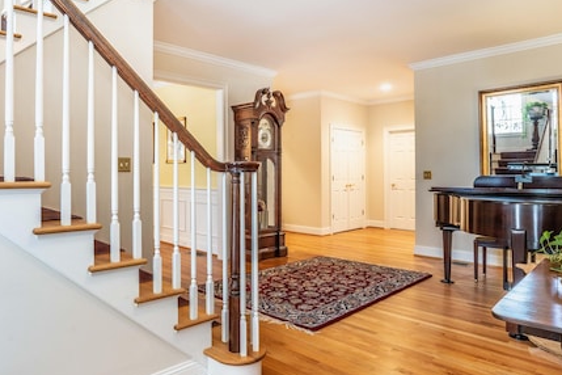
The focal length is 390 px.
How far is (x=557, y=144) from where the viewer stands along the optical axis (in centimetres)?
432

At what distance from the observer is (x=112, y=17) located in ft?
8.80

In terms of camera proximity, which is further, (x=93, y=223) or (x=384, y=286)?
(x=384, y=286)

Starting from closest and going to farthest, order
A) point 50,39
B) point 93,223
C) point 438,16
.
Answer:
point 93,223 → point 50,39 → point 438,16

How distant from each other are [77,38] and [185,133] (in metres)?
1.31

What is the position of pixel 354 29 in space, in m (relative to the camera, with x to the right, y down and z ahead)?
(0.71, -1.56, 3.84)

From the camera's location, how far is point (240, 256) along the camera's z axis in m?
1.99

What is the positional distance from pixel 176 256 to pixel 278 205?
10.6 feet

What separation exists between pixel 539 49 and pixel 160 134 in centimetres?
493

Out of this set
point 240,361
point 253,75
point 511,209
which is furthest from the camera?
point 253,75

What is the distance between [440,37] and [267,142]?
2.26 metres

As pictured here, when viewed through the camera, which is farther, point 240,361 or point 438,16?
point 438,16

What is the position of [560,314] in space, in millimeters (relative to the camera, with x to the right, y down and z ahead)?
(883, 400, 1358)

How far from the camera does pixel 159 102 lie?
1.83m

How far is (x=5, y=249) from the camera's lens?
1.43m

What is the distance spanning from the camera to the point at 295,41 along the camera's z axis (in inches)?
164

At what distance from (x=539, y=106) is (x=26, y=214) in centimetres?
488

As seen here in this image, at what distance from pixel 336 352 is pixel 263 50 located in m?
3.30

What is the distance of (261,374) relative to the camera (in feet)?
6.94

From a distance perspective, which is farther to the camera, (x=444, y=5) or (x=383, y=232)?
(x=383, y=232)

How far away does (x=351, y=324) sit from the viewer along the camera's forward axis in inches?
116

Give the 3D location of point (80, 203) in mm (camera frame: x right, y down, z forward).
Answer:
(-1380, 111, 2545)

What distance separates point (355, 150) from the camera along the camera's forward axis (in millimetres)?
7597
